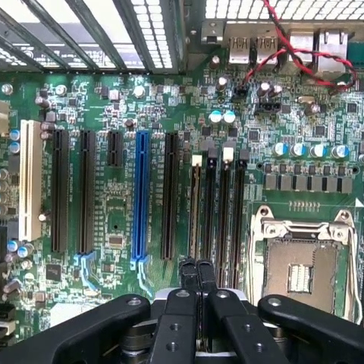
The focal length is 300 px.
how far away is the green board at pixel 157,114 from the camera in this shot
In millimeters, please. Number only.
216
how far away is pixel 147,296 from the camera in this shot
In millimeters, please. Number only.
220
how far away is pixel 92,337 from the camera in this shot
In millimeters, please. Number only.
87
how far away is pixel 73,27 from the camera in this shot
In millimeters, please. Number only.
151
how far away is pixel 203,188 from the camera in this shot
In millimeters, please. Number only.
213
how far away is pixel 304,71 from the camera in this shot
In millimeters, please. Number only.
198
